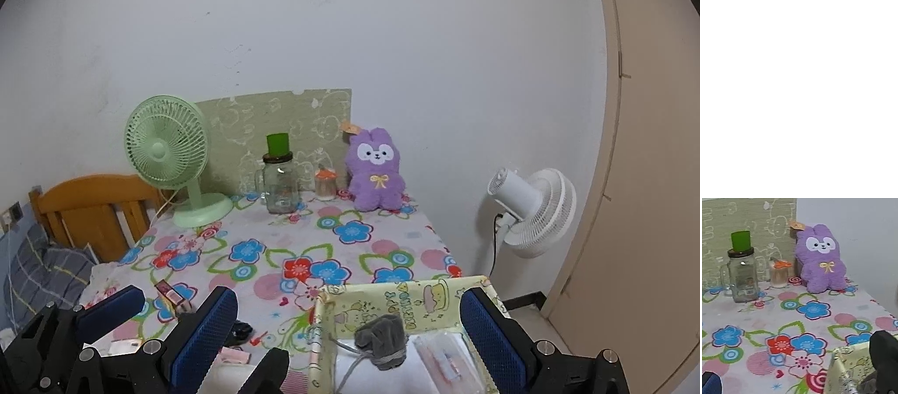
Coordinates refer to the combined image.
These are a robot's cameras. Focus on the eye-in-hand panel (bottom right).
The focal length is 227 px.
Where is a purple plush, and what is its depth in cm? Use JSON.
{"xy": [821, 261], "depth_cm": 63.2}
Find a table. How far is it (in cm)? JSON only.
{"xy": [753, 343], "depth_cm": 44.2}
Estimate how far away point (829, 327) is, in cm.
49.5
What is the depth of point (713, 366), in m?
0.38
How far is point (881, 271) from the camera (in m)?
0.87
